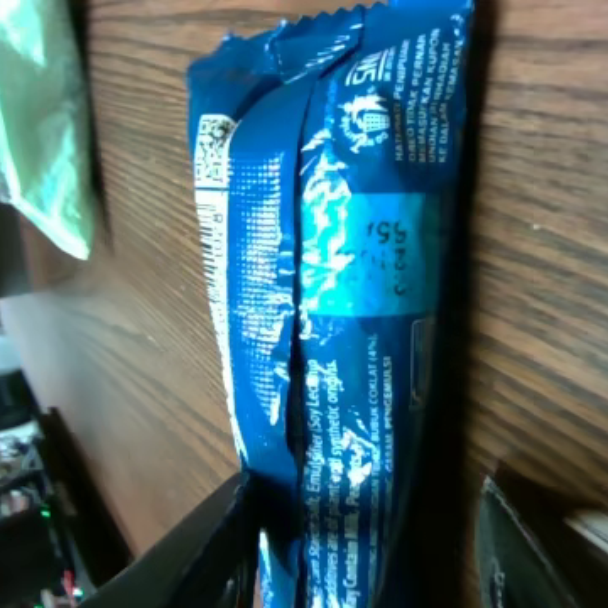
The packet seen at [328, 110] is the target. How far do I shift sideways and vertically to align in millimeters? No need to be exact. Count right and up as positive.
-5, 64
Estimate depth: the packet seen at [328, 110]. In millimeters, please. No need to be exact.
74
